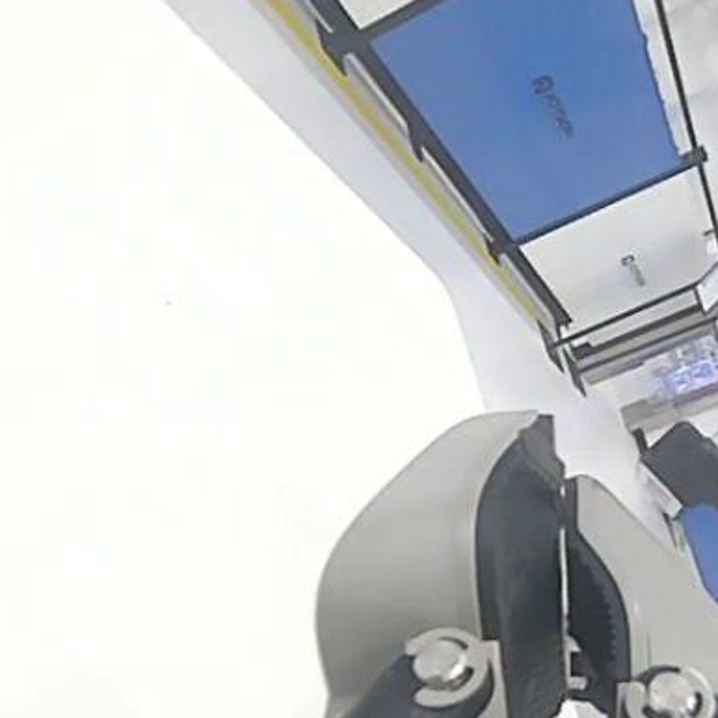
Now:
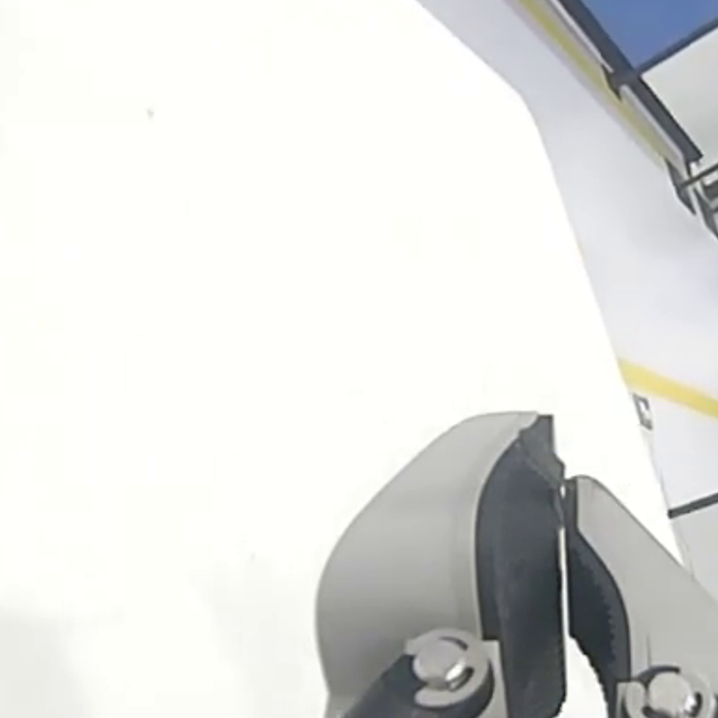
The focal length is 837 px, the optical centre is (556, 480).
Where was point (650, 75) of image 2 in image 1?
[527, 247]
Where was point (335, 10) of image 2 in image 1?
[309, 209]
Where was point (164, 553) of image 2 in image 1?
[182, 679]
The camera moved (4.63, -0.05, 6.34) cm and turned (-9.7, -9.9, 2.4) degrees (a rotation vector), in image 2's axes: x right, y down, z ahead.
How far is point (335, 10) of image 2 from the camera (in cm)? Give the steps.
Same point in image 1: (309, 209)
Lens distortion: small
Without the rotation = (309, 209) rotated by (9.7, 9.9, -2.4) degrees = (434, 64)
Shift in x = 434 - 335 = 99 px
Pixels from centre = 434 - 556 = -122 px
Depth = (focal length · move right - pixels from centre · move ahead) / shift = (837 · 4.63 - (-122) · 6.34) / 99 = (3875.31 - (-773.48)) / 99 = 4648.79 / 99 = 47.0 cm
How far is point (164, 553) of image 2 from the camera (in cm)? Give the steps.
Same point in image 1: (182, 679)
Lens distortion: small
Without the rotation = (182, 679) rotated by (9.7, 9.9, -2.4) degrees = (357, 538)
Shift in x = 357 - 164 = 193 px
Pixels from centre = 357 - 556 = -199 px
Depth = (focal length · move right - pixels from centre · move ahead) / shift = (837 · 4.63 - (-199) · 6.34) / 193 = (3875.31 - (-1261.66)) / 193 = 5136.97 / 193 = 26.6 cm
